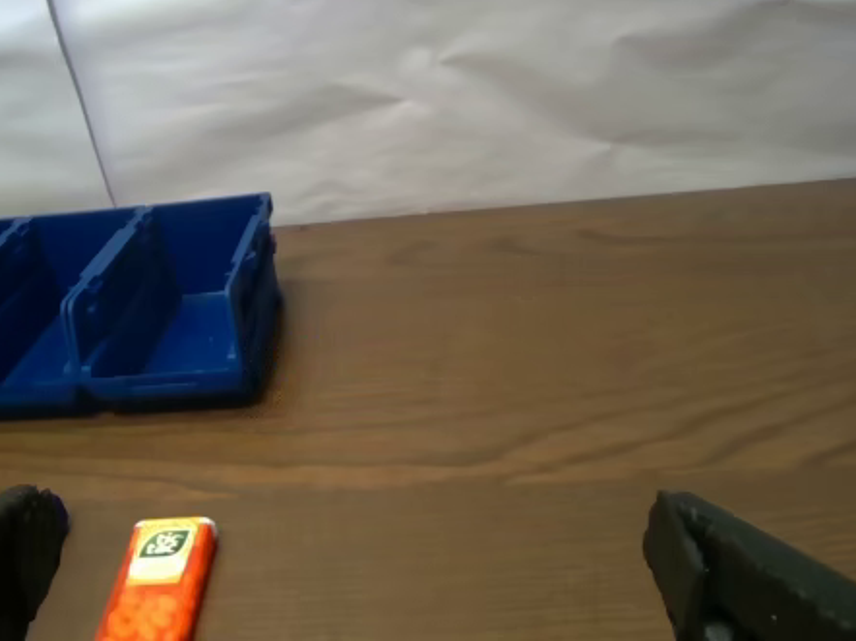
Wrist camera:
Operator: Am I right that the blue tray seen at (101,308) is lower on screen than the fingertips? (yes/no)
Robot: no
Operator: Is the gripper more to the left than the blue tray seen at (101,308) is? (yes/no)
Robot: no
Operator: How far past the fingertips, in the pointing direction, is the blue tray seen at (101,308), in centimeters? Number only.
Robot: 26.6
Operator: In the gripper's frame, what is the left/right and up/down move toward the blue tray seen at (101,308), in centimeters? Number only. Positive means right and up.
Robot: [-16.5, -11.8]
